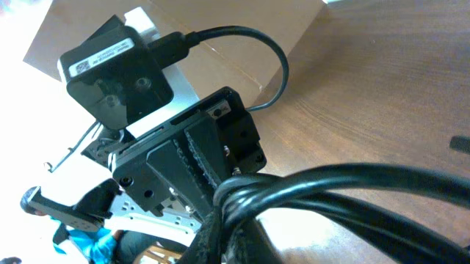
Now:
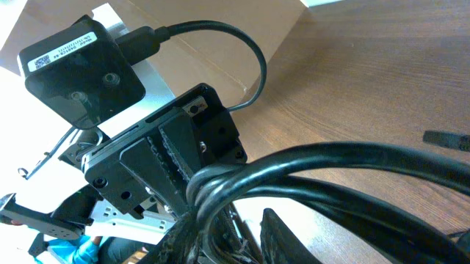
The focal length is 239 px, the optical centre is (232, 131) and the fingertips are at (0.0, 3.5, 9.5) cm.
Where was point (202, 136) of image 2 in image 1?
[225, 139]
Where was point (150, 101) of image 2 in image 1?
[175, 103]
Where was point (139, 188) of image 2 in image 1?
[162, 187]
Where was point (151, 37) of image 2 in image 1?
[181, 42]
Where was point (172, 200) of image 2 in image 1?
[197, 202]
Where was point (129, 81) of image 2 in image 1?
[159, 85]
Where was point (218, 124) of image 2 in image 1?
[240, 127]
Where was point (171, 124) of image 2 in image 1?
[197, 127]
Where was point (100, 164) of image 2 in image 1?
[128, 164]
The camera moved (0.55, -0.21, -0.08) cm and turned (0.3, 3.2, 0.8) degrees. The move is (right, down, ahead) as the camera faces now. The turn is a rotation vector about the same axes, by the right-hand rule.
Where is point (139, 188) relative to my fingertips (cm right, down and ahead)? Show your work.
Same point in image 1: (162, 187)
Lens distortion: small
Corrected for the turn = (162, 187) rotated by (-0.3, -3.2, -0.8) degrees = (148, 190)
Shift in x = 148 − 139 = 9 px, too small to triangulate
Depth ≈ 16.5 cm
Right of the camera = (x − centre x) × depth ÷ focal length = (139 − 232) × 16.5 ÷ 239 = -6.4 cm
Down from the camera = (y − centre y) × depth ÷ focal length = (188 − 131) × 16.5 ÷ 239 = 3.9 cm
Offset = (right, down, depth) − fingertips = (-6.4, 3.9, 16.5) − (0.0, 3.5, 9.5) = (-6.4, 0.4, 7.0) cm
Is that point where the fingertips would close? no
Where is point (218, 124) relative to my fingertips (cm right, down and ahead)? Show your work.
Same point in image 1: (240, 127)
Lens distortion: small
Corrected for the turn = (240, 127) rotated by (-0.3, -3.2, -0.8) degrees = (227, 128)
Shift in x = 227 − 218 = 9 px, too small to triangulate
Depth ≈ 17.8 cm
Right of the camera = (x − centre x) × depth ÷ focal length = (218 − 232) × 17.8 ÷ 239 = -1.0 cm
Down from the camera = (y − centre y) × depth ÷ focal length = (124 − 131) × 17.8 ÷ 239 = -0.5 cm
Offset = (right, down, depth) − fingertips = (-1.0, -0.5, 17.8) − (0.0, 3.5, 9.5) = (-1.0, -4.0, 8.3) cm
Is that point where the fingertips would close? no
